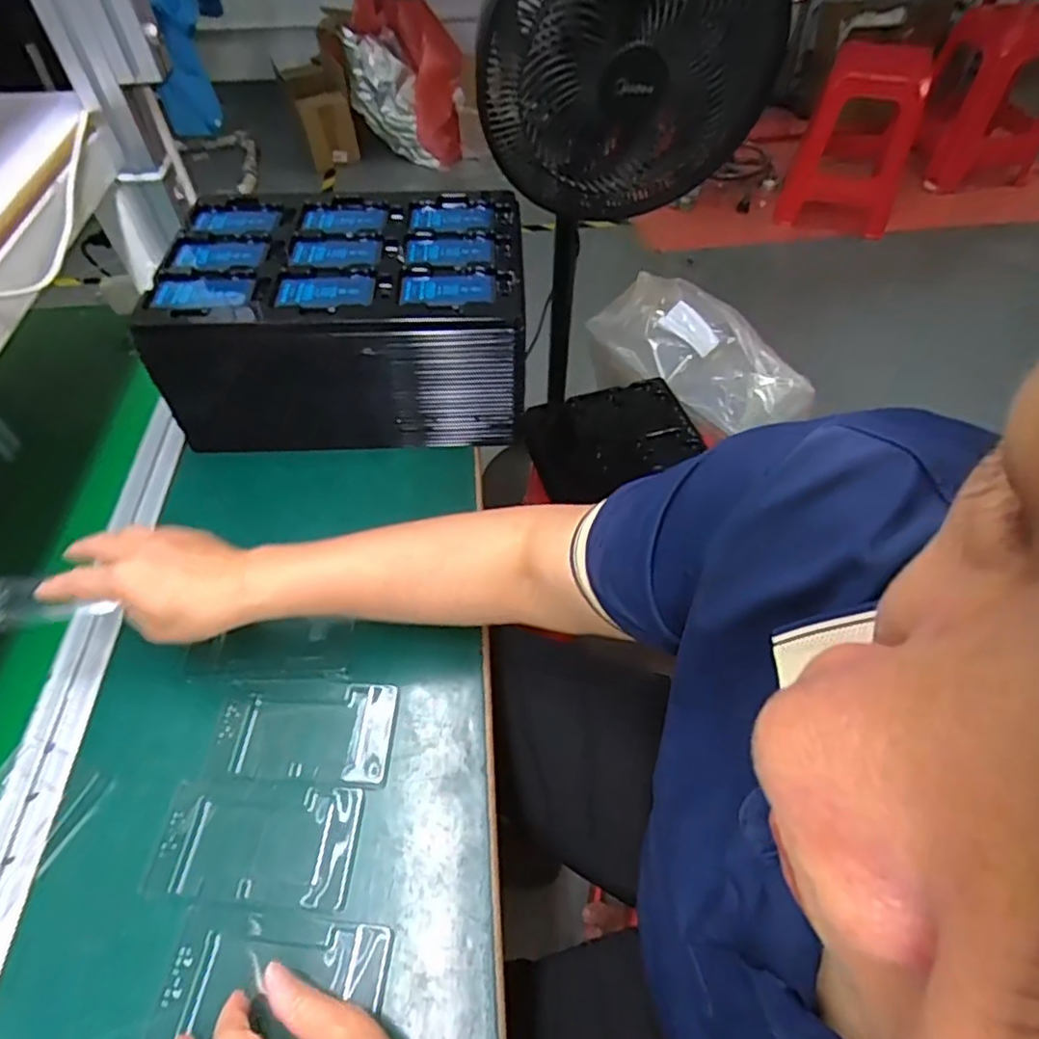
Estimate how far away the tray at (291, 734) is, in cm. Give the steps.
Edge pixels: (216, 725), (392, 739)
Real span ≈ 13.0 cm
Span in pixels = √((392 − 216)² + (739 − 725)²) = 177 px
Focal length ≈ 640 px
Depth = focal length × real span ÷ span in pixels = 640 × 13.0 ÷ 177 = 47.0 cm
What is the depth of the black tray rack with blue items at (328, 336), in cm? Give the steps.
Edge pixels: (130, 324), (526, 319)
Real span ≈ 40.0 cm
Span in pixels = √((526 − 130)² + (324 − 319)²) = 396 px
Depth = focal length × real span ÷ span in pixels = 640 × 40.0 ÷ 396 = 64.6 cm
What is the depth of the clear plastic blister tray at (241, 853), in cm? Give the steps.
Edge pixels: (162, 833), (357, 850)
Real span ≈ 12.9 cm
Span in pixels = √((357 − 162)² + (850 − 833)²) = 196 px
Depth = focal length × real span ÷ span in pixels = 640 × 12.9 ÷ 196 = 42.1 cm
